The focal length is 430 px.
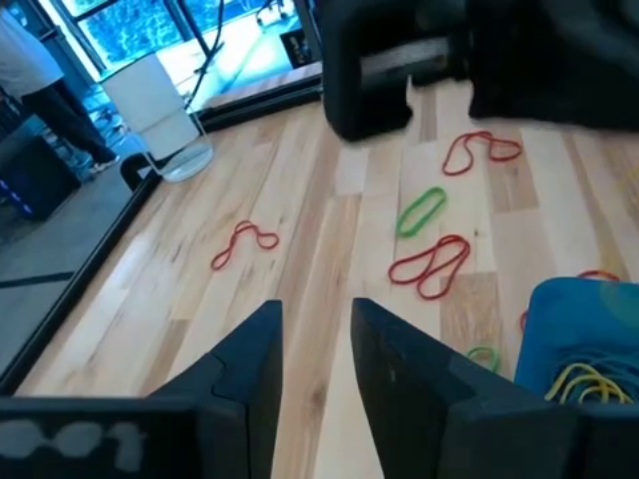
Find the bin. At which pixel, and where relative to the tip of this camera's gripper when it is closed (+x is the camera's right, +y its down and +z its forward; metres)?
[598, 331], offset (0.174, 0.038, 0.174)

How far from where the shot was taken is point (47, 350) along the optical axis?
526 mm

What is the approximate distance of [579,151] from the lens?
0.452 metres

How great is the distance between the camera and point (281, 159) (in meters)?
0.667

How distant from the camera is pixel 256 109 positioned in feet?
2.688

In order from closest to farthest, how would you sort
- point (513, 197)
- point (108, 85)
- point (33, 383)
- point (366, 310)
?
point (366, 310), point (513, 197), point (33, 383), point (108, 85)

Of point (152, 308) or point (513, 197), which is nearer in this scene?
point (513, 197)

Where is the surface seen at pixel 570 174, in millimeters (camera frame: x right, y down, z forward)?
(239, -62, 434)

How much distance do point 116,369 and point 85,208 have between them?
301.5cm

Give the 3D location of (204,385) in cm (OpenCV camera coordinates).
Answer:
(-1.7, 2.2, 6.2)

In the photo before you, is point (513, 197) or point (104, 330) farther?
point (104, 330)

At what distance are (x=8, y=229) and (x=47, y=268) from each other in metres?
1.072

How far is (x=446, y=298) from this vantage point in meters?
0.379

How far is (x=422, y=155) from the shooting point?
54.3 centimetres

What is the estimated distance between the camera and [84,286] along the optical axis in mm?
603

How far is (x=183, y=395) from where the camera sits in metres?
0.059

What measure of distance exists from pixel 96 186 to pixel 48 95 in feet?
2.501

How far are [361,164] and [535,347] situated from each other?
0.350m
